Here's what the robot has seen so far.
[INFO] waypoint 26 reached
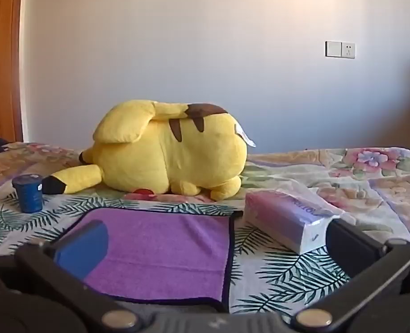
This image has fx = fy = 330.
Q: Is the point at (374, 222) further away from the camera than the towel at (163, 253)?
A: yes
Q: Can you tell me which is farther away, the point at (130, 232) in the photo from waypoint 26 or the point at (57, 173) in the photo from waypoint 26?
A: point at (57, 173) in the photo from waypoint 26
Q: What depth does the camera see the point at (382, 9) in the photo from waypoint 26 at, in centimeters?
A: 149.5
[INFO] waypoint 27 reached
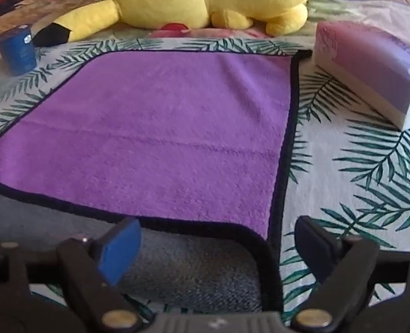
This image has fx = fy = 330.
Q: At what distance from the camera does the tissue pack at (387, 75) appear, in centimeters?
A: 26.2
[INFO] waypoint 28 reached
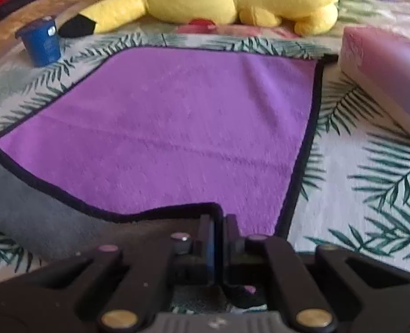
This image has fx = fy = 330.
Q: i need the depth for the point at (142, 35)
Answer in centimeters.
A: 48.9
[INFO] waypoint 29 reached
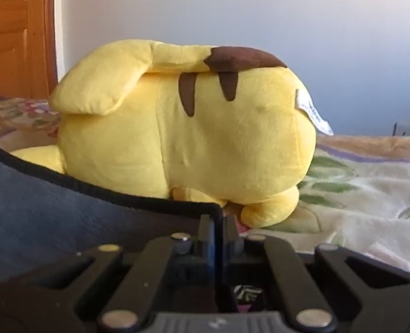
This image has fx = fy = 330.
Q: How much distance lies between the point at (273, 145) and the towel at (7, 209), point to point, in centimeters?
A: 28.9
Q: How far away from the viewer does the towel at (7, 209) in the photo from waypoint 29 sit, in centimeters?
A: 18.4
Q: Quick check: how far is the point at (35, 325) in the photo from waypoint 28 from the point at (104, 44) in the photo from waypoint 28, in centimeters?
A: 51.1
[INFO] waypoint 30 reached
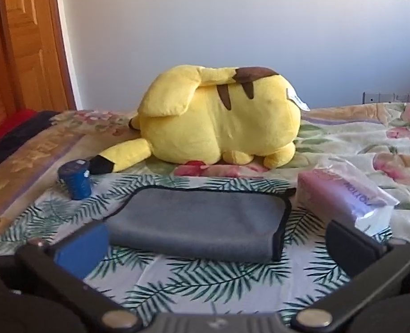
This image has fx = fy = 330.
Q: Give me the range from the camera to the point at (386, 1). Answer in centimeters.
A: 131.3
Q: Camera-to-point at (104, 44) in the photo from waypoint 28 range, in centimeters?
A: 49.2
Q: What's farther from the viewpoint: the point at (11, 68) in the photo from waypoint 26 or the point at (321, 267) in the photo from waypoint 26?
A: point at (11, 68) in the photo from waypoint 26
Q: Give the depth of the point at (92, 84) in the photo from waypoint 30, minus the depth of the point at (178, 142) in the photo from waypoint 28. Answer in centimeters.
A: 172.9
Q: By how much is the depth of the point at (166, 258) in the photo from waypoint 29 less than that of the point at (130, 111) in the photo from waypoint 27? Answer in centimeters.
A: 23.7
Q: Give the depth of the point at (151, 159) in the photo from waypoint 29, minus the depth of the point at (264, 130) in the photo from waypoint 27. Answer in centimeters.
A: 15.3
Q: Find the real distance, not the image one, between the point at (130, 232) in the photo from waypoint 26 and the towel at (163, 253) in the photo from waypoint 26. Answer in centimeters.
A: 9.4
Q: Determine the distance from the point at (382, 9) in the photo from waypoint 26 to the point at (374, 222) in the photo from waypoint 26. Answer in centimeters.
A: 147.4
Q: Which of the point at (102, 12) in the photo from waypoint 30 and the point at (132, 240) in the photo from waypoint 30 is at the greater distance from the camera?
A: point at (102, 12) in the photo from waypoint 30
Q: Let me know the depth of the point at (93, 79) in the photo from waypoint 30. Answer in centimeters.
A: 199.2
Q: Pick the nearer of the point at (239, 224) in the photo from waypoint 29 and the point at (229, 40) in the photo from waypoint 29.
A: point at (239, 224) in the photo from waypoint 29
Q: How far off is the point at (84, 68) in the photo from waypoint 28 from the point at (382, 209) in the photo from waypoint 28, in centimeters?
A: 40.7
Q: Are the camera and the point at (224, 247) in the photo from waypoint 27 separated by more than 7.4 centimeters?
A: yes
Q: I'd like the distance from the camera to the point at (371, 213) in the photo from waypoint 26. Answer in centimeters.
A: 65.1
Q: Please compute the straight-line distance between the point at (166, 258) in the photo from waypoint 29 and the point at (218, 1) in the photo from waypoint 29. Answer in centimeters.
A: 143.3
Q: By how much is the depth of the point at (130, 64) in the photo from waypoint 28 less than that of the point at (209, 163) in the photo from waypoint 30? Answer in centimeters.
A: 36.2
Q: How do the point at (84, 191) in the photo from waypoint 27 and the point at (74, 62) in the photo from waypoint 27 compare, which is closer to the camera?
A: point at (84, 191) in the photo from waypoint 27
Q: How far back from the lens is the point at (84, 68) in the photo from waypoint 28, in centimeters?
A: 43.1
